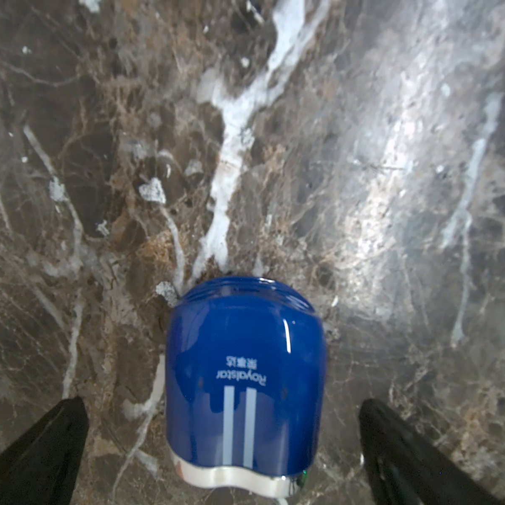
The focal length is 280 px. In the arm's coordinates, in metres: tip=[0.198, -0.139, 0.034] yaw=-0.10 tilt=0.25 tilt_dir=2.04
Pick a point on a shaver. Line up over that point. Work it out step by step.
Shaver: pixel (243, 380)
Where the gripper would land: (221, 411)
Error right in the image: about 0.008 m
Error up in the image: about 0.015 m
Image right, in the arm's axes = (cos(yaw), sin(yaw)) = (cos(-0.10), sin(-0.10)) = (0.995, -0.100)
Image up, in the arm's axes = (-sin(yaw), cos(yaw)) = (0.100, 0.995)
Move = error right * image right + error up * image up = 0.008 * (0.995, -0.100) + 0.015 * (0.100, 0.995) = (0.009, 0.014) m
Target = tip + move = (0.198, -0.139) + (0.009, 0.014) = (0.207, -0.125) m
Distance to move = sqrt(0.009^2 + 0.014^2) = 0.017 m
Already lined up (within 0.02 m)? 0.017 < 0.02, so yes
